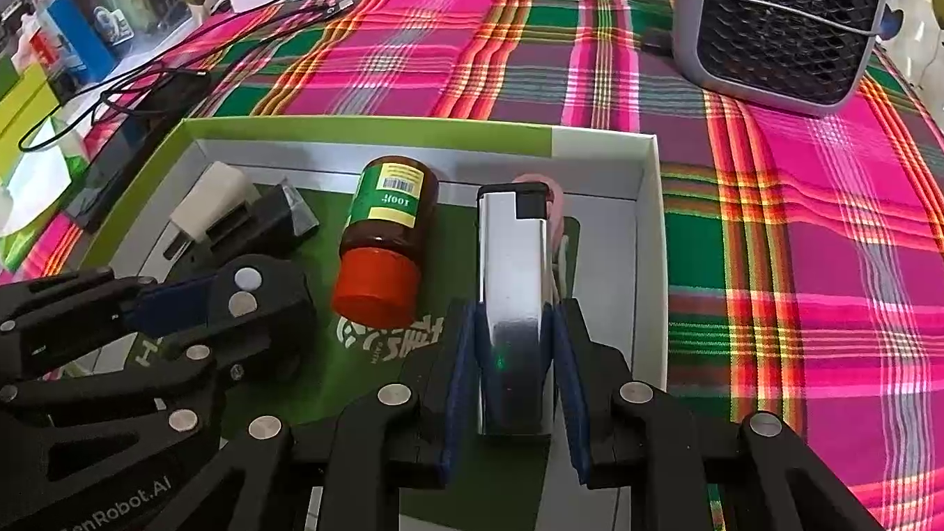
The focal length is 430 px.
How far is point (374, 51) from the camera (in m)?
0.268
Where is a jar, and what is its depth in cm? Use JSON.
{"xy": [387, 238], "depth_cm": 12.9}
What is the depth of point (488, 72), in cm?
23.8
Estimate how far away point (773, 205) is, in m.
0.163
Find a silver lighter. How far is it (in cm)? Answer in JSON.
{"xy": [516, 288], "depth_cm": 12.3}
